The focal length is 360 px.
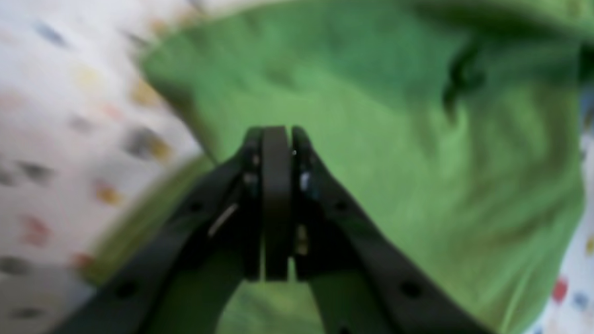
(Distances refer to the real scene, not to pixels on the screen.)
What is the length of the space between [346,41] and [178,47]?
2.98 inches

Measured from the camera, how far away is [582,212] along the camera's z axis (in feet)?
0.61

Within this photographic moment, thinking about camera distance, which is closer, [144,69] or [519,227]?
[144,69]

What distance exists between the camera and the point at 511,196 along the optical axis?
0.18 meters

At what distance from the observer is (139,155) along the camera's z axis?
0.14m

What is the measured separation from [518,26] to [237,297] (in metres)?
0.18

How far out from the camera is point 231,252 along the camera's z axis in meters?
0.09

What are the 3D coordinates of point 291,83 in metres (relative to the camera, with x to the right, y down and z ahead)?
(-0.003, -0.038, 0.165)

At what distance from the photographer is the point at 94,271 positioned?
135mm

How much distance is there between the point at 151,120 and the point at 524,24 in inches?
6.98

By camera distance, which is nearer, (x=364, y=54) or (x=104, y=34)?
(x=104, y=34)

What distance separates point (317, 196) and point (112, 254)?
0.308 ft

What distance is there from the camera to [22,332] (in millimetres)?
127

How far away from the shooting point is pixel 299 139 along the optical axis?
0.11 meters

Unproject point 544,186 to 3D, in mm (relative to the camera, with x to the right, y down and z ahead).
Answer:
(119, 10, 181)

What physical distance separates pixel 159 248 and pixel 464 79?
16.9 cm

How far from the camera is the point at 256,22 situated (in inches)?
6.16

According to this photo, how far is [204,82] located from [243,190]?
75mm

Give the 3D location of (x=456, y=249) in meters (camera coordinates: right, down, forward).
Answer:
(0.074, 0.039, 0.172)

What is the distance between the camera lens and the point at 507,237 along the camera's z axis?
0.578 ft

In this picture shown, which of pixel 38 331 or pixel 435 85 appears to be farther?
pixel 435 85
